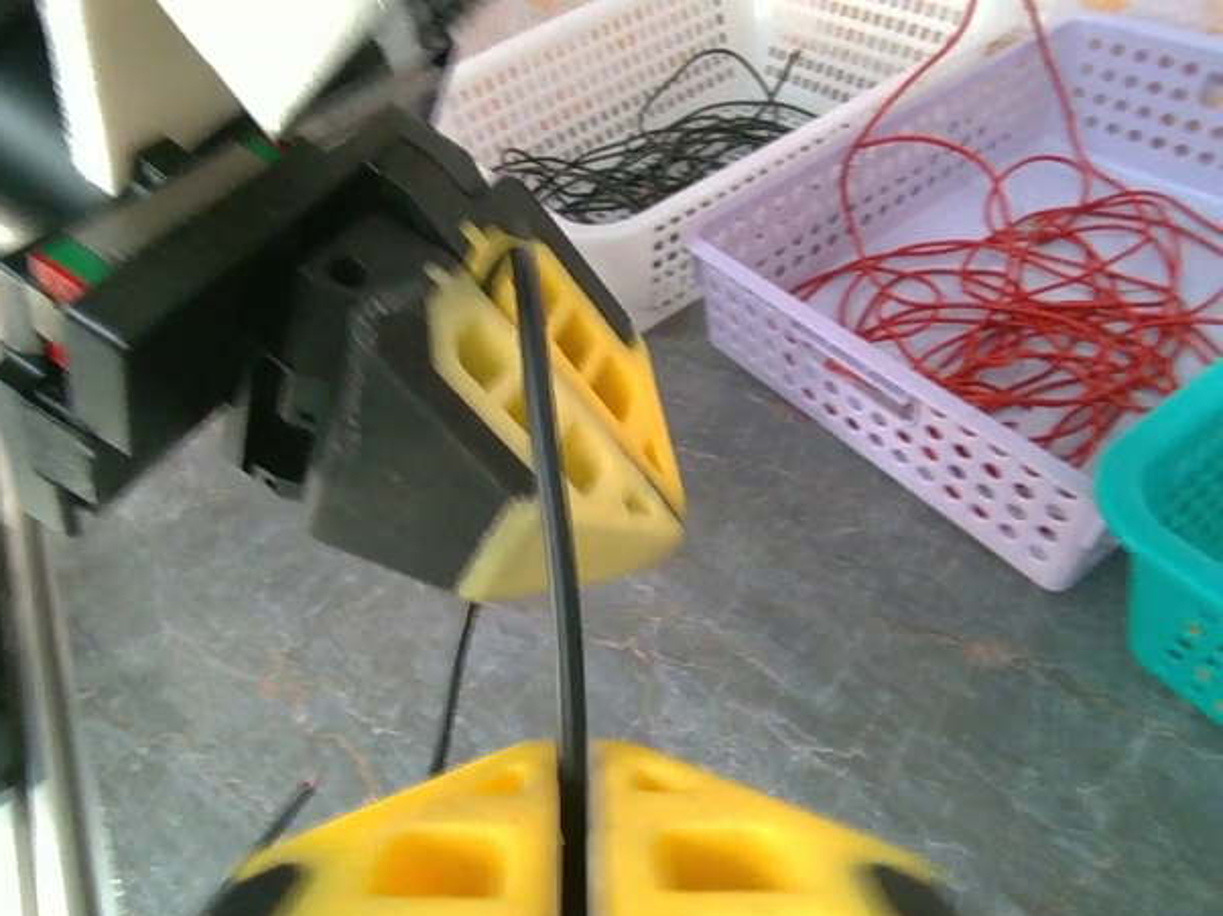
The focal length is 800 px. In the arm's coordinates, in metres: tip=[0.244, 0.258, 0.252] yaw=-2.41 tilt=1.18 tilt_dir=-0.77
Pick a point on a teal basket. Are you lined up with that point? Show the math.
Teal basket: at (1163, 472)
Spot straight below the gripper: (584, 779)
Gap right in the picture ≈ 0.176 m
Gap up in the picture ≈ 0.143 m
Picture right, in the arm's axes = (cos(yaw), sin(yaw)) = (cos(-2.41), sin(-2.41)) = (-0.744, -0.668)
Picture up, in the arm's axes = (-sin(yaw), cos(yaw)) = (0.668, -0.744)
Move = gap right * picture right + gap up * picture up = 0.176 * (-0.744, -0.668) + 0.143 * (0.668, -0.744) = (-0.035, -0.224) m
Target = tip + move = (0.244, 0.258) + (-0.035, -0.224) = (0.209, 0.034) m
Distance to move = sqrt((-0.035)^2 + (-0.224)^2) = 0.227 m
Lined up (within 0.02 m)? 0.227 >= 0.02, so no
